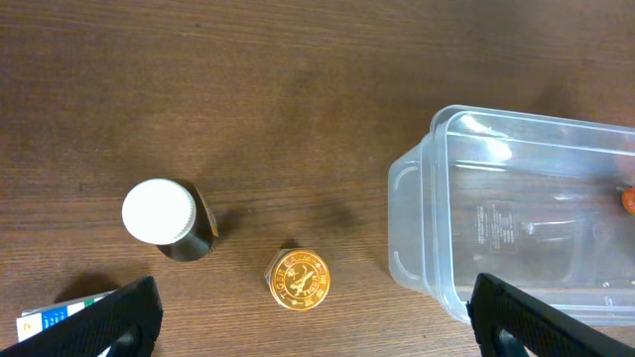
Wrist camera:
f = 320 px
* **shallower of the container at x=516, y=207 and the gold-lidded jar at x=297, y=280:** The gold-lidded jar.
